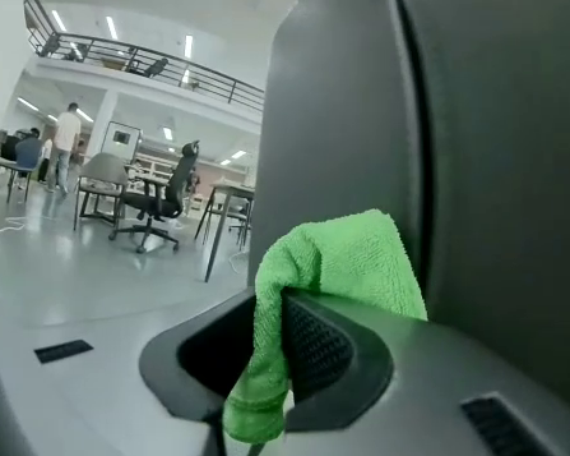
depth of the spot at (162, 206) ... 1.6 m
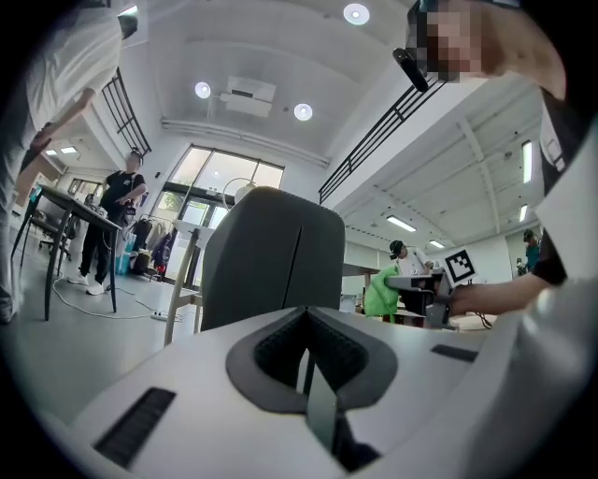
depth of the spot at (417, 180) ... 2.2 m
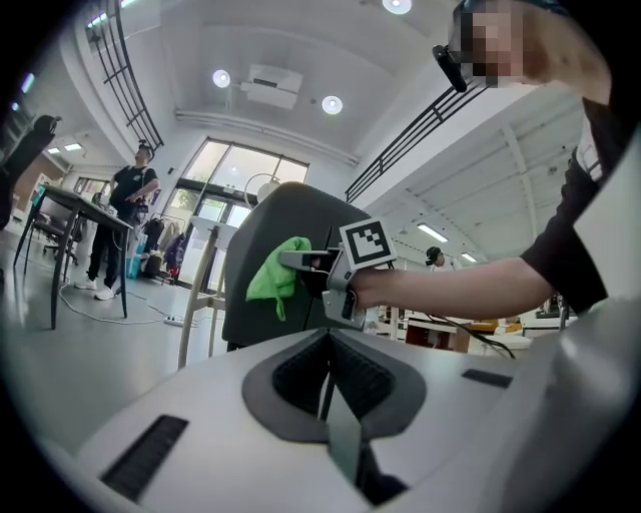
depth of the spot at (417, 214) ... 3.1 m
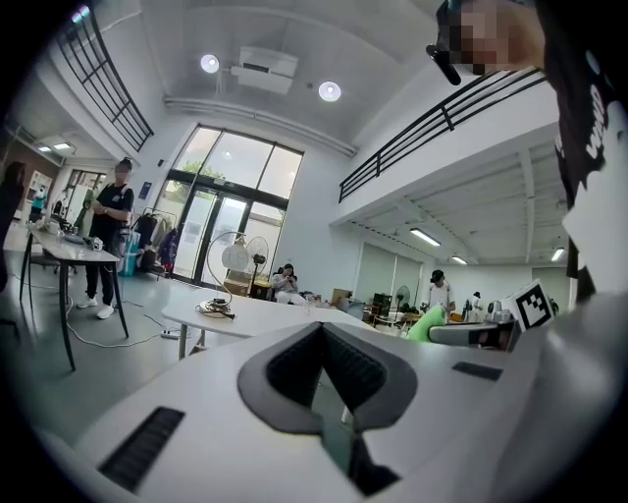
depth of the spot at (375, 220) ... 3.7 m
